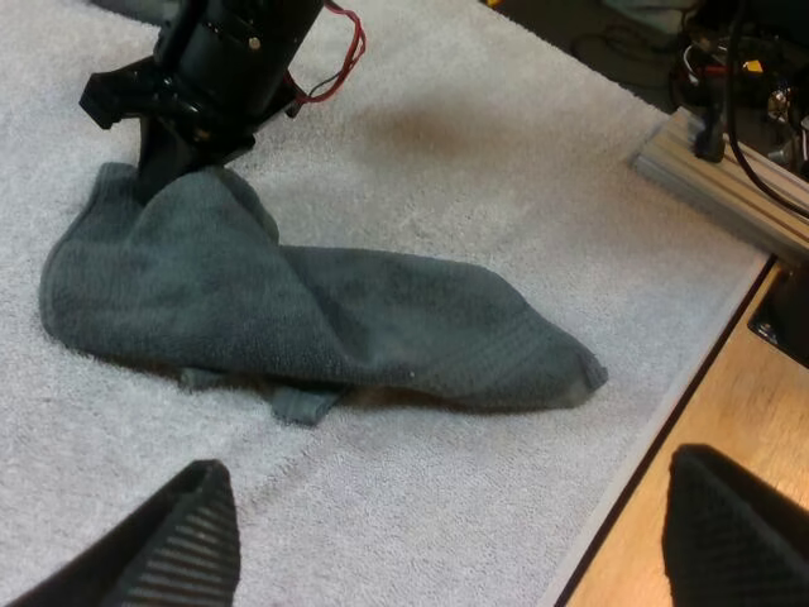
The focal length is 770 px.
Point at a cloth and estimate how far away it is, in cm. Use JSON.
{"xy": [181, 281], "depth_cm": 41.3}
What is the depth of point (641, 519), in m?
0.413
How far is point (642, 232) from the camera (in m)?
0.563
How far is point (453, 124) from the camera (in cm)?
59.4
